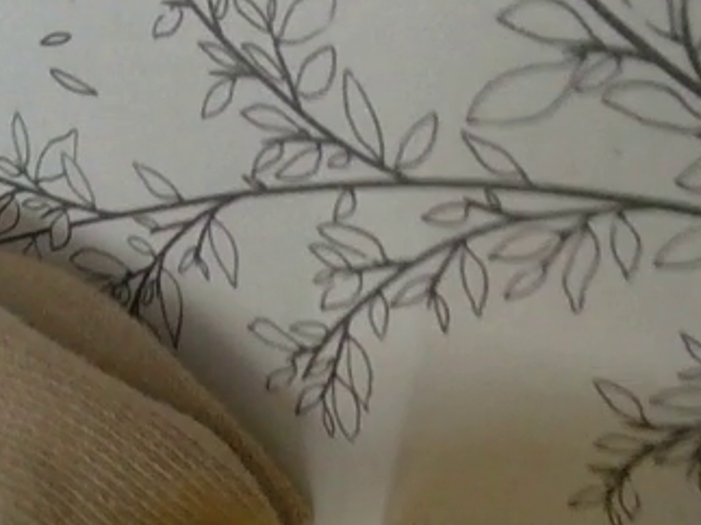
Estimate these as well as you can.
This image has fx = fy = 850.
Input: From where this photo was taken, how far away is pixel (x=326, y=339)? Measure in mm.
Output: 84
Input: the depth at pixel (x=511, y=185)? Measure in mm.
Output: 71
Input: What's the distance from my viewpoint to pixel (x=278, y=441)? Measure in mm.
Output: 91
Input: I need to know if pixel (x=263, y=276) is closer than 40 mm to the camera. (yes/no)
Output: no
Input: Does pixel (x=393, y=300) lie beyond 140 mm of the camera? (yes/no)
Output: no
